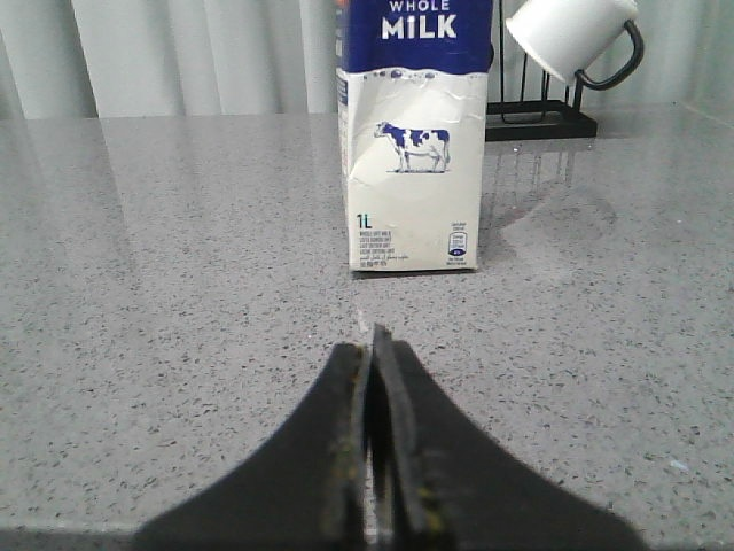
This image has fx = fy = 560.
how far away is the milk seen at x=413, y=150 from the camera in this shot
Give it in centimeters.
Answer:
29.0 centimeters
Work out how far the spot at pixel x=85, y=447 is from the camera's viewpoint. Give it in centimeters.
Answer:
21.3 centimeters
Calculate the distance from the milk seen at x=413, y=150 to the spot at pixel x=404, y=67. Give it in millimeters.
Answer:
41 millimeters
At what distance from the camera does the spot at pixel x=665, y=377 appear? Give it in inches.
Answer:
9.4 inches
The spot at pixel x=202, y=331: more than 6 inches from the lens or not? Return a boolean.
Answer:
True
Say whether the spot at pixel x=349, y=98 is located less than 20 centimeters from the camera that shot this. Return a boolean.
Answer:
False
